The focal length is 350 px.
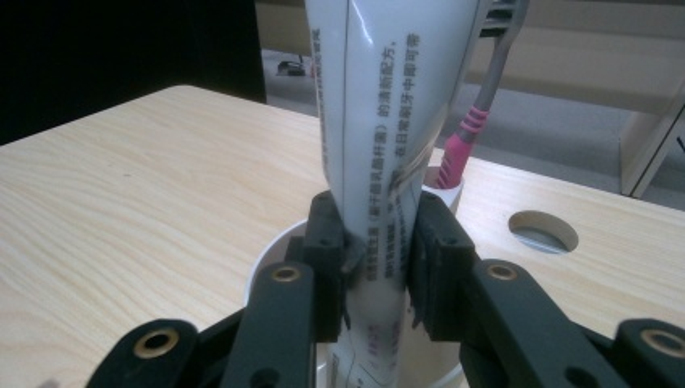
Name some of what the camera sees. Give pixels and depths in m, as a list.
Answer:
- white toothpaste tube (388, 104): 0.067 m

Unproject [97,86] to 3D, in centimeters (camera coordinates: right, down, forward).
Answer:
(-78.2, -34.5, 111.6)

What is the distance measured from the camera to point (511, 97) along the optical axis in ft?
7.005

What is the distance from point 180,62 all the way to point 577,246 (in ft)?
4.685

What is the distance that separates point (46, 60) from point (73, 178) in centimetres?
93.5

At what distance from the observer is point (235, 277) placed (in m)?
0.241

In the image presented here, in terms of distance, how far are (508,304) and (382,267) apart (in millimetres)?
31

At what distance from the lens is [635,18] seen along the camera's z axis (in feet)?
3.531

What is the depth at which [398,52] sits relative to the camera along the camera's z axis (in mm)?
63

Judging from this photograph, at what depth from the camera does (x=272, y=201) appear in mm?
309

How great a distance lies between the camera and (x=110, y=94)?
1.157m

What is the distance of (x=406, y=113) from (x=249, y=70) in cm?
135.9

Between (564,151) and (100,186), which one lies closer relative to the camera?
(100,186)

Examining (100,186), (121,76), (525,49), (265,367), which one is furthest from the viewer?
(525,49)

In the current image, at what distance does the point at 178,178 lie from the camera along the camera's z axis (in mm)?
339

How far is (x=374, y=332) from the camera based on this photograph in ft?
0.303

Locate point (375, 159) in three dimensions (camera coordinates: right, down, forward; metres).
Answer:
(0.007, -0.007, 0.073)

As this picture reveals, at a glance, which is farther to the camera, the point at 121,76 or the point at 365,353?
the point at 121,76
